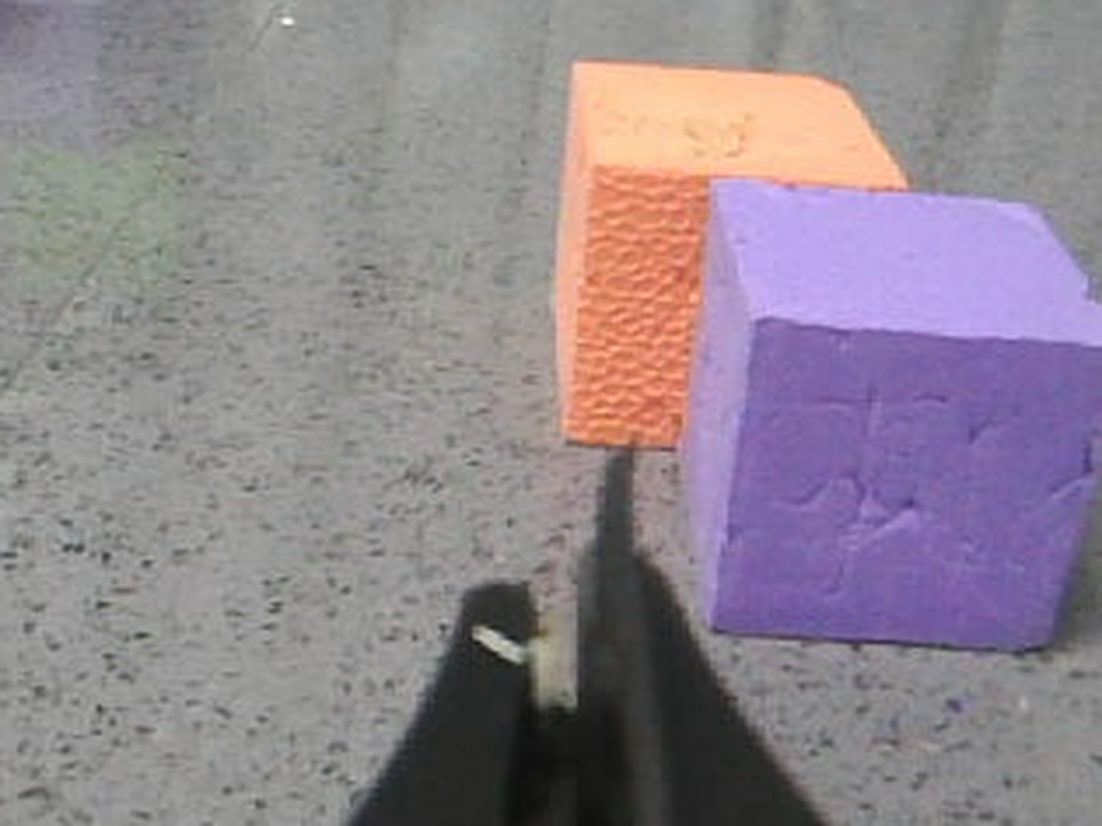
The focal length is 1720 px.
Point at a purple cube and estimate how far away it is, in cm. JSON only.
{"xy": [911, 362], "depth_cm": 26.5}
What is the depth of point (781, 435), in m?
0.270
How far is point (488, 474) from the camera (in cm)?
32.6
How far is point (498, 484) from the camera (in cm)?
32.2
